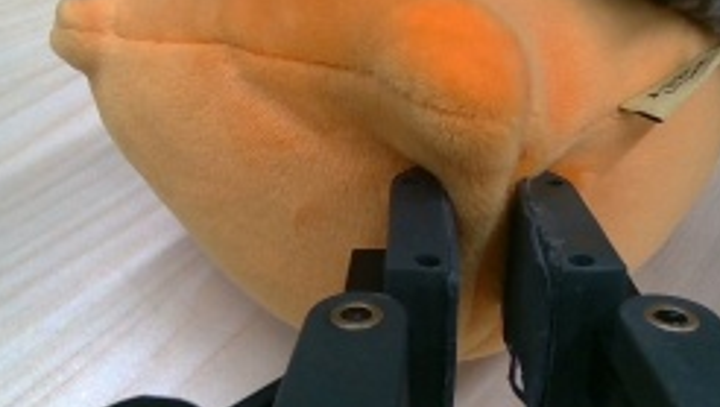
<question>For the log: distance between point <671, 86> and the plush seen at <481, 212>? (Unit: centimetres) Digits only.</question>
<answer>4.3</answer>
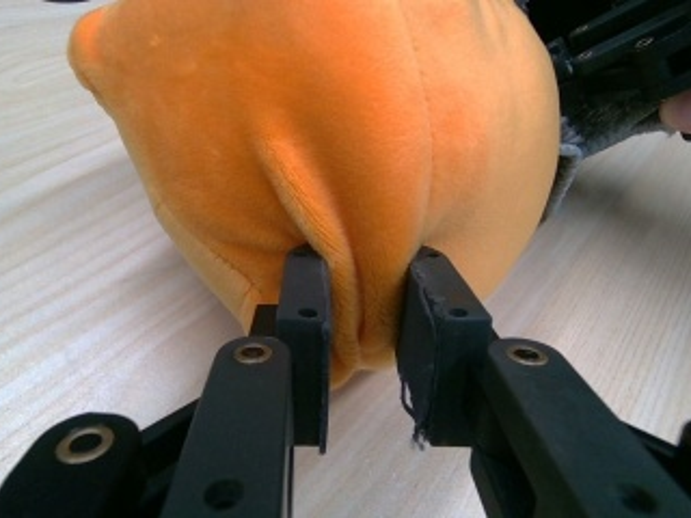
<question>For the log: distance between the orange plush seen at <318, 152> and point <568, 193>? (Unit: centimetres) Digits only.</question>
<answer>19.8</answer>
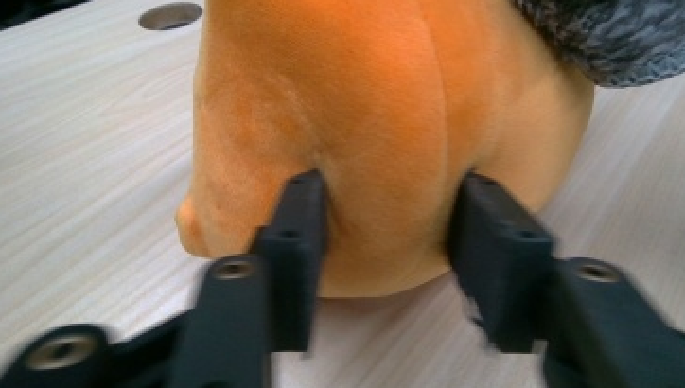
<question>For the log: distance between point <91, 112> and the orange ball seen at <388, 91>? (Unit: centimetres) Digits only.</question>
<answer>21.6</answer>
